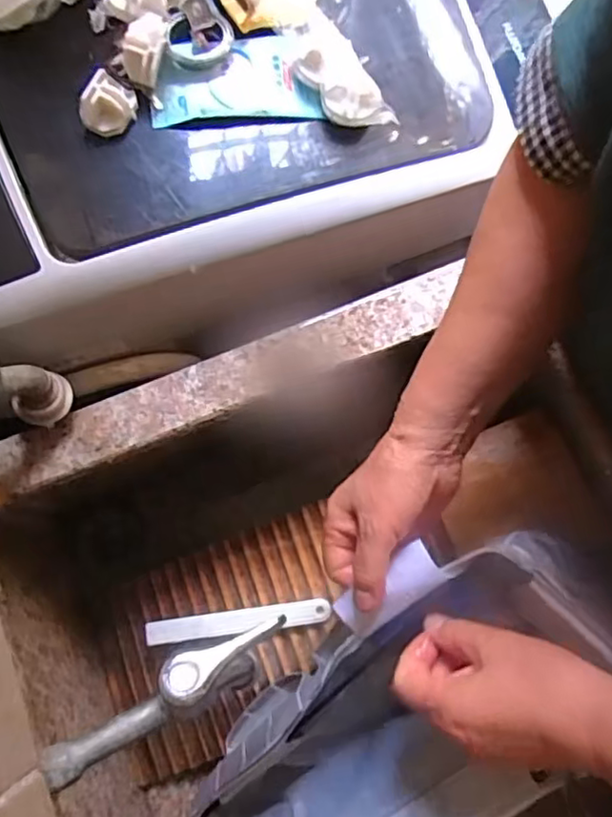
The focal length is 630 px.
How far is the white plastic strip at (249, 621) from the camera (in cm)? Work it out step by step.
Endpoints: (145, 635), (331, 609)
Physical size ≈ 16.7 cm
Size in pixels = √((331 − 145)² + (635 − 609)²) = 188 px
Distance from the camera = focal length × physical size ÷ size in pixels = 630 × 16.7 ÷ 188 = 56.0 cm
